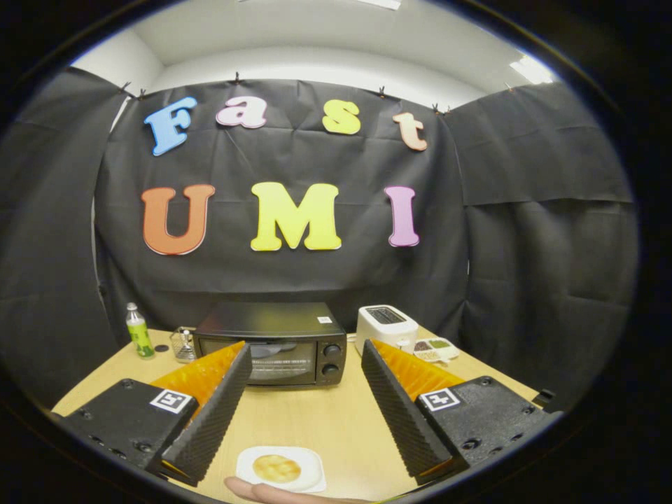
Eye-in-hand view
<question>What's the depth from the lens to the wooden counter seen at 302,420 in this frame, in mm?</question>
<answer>I'd estimate 346 mm.</answer>
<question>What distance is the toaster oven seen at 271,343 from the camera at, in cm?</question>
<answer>Looks like 41.4 cm.</answer>
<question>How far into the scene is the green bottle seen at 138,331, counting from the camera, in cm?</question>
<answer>It's about 41.8 cm away.</answer>
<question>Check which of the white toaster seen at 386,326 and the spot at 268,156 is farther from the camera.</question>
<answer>The spot at 268,156 is deeper.</answer>
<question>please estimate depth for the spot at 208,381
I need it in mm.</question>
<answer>Estimated at 81 mm.</answer>
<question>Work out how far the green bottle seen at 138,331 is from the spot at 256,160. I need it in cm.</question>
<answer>It's about 83.6 cm.</answer>
